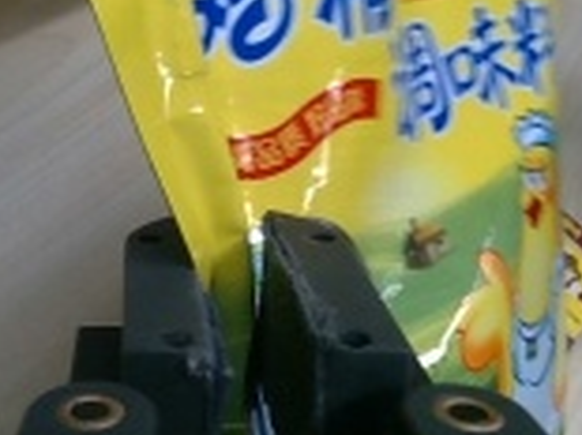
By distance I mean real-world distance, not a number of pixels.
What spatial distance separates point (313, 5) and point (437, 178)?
3.6 cm

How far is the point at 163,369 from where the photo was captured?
81mm

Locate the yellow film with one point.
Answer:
[358, 9]

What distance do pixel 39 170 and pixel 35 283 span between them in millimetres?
35

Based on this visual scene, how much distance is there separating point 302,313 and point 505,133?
78 mm

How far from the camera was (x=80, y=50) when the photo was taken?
0.788 feet

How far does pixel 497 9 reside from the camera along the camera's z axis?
0.148 m

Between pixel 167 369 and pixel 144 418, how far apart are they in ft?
0.035

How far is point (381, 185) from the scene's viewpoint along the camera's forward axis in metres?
0.126

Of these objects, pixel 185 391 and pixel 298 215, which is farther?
pixel 298 215

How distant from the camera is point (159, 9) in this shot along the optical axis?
0.097m

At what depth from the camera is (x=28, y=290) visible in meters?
0.182

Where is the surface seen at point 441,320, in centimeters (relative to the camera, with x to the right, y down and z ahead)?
(2.3, 1.6, 13.3)

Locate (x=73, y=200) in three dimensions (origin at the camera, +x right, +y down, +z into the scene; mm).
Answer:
(-56, -4, 205)

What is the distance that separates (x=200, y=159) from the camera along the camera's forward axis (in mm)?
101

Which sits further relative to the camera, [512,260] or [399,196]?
[512,260]

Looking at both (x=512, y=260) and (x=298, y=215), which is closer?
(x=298, y=215)

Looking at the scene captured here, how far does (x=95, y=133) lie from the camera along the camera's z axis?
223 millimetres
